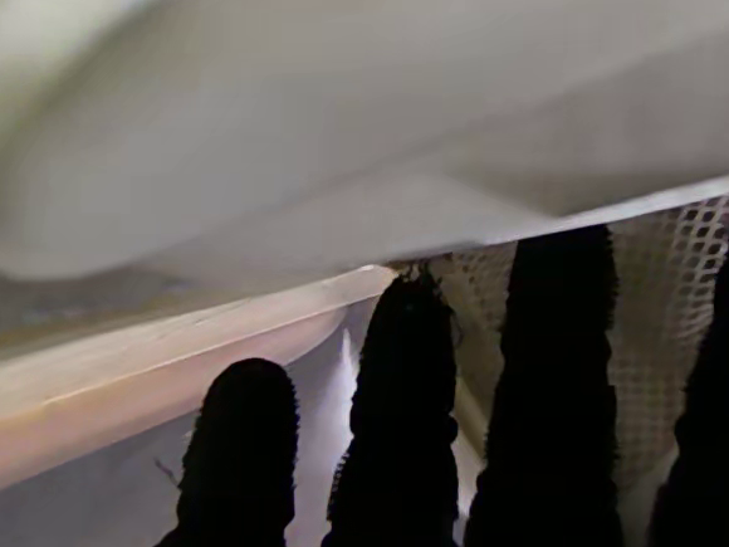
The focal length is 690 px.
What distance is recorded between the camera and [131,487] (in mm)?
416

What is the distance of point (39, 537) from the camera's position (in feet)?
1.27

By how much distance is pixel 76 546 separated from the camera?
15.48 inches

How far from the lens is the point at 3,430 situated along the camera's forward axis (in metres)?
0.39

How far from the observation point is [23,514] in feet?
1.27

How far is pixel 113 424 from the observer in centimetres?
41.6

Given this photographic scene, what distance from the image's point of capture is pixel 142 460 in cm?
42.4
